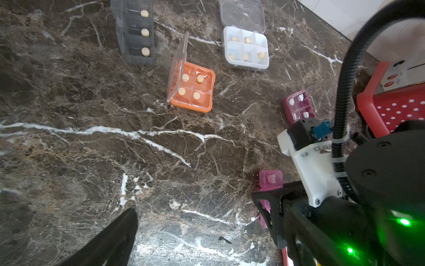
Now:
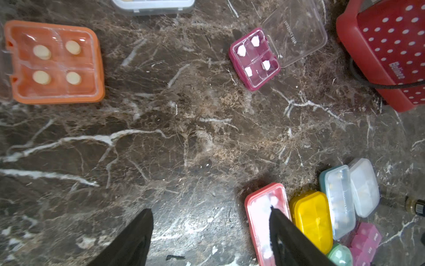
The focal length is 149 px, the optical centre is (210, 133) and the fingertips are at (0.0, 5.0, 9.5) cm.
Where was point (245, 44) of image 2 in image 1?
[294, 98]
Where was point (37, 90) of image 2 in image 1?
[177, 97]
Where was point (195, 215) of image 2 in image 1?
[243, 211]
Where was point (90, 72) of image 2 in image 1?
[205, 94]
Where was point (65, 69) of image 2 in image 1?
[194, 90]
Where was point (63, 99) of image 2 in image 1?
[189, 106]
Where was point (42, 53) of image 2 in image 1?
[185, 78]
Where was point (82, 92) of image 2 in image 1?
[199, 104]
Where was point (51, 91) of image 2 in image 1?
[184, 100]
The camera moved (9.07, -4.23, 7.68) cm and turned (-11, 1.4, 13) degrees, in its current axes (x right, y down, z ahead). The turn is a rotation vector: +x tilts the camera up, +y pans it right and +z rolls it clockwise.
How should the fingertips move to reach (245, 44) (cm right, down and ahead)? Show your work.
In image 1: (294, 98)
Lens distortion: small
Corrected for the turn = (294, 98) rotated by (11, -1.4, -13) degrees = (282, 47)
Parallax in x = 282 - 245 = 37 px
Pixels from centre = 282 - 210 = 72 px
Depth = (focal length · move right - pixels from centre · move ahead) / parallax = (149 · 9.07 - 72 · 7.68) / 37 = (1351.43 - 552.96) / 37 = 798.47 / 37 = 21.6 cm
Right of the camera ≈ 5.1 cm
Down from the camera ≈ -12.1 cm
Offset = (right, down, depth) - fingertips = (5.1, -12.1, 21.6) - (0.0, 5.0, 9.5) = (5.1, -17.1, 12.1) cm
Would the fingertips close on that exact spot? no
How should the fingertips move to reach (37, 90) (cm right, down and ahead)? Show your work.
In image 1: (177, 97)
Lens distortion: small
Corrected for the turn = (177, 97) rotated by (11, -1.4, -13) degrees = (160, 74)
Parallax in x = 160 - 37 = 123 px
Pixels from centre = 160 - 210 = -50 px
Depth = (focal length · move right - pixels from centre · move ahead) / parallax = (149 · 9.07 - (-50) · 7.68) / 123 = (1351.43 - (-384)) / 123 = 1735.43 / 123 = 14.1 cm
Right of the camera ≈ -16.4 cm
Down from the camera ≈ -3.8 cm
Offset = (right, down, depth) - fingertips = (-16.4, -3.8, 14.1) - (0.0, 5.0, 9.5) = (-16.4, -8.8, 4.6) cm
Would the fingertips close on that exact spot? no
